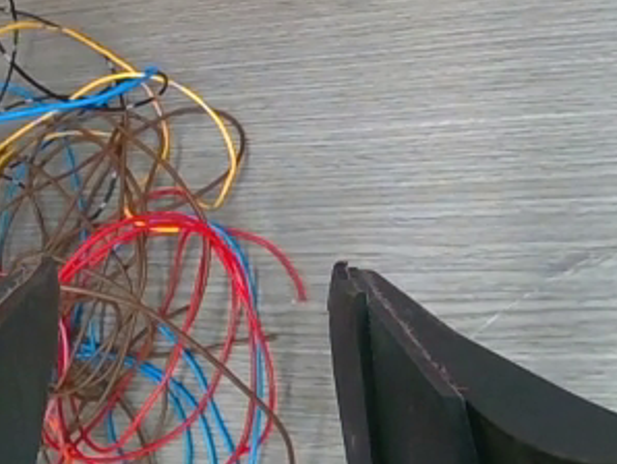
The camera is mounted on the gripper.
Query: Give the 3D distance separating the spot at pixel [605, 108] and the spot at pixel [129, 222].
Result: Looks like 7.1 in.
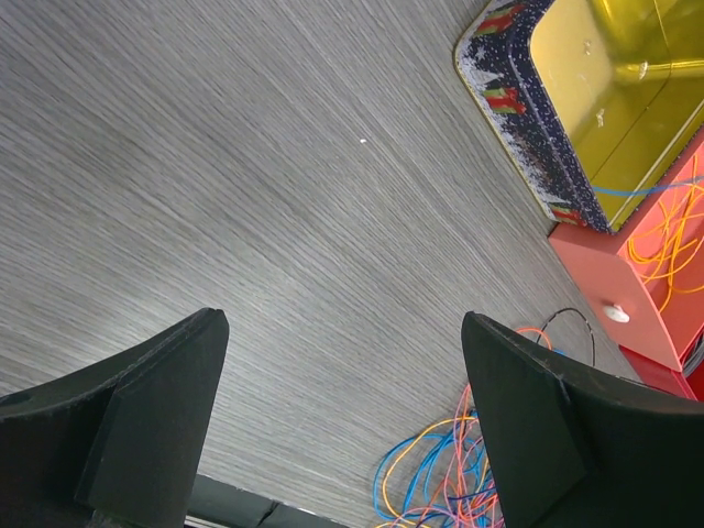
Query: Give the 3D distance separating the spot at pixel [28, 28] and the spot at pixel [631, 241].
Result: Looks like 18.6 in.
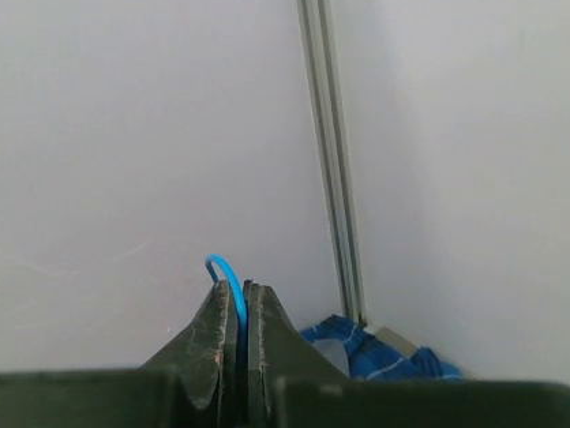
Query: Give the 3D distance separating the spot at pixel [180, 162] and the spot at pixel [119, 310].
Result: Looks like 7.9 in.
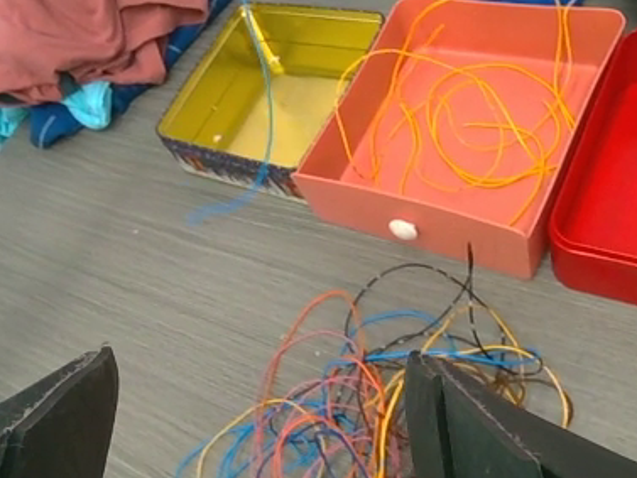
Query: Give the 3D distance separating the spot at pixel [507, 335] and the spot at pixel [266, 333].
Result: Looks like 7.3 in.
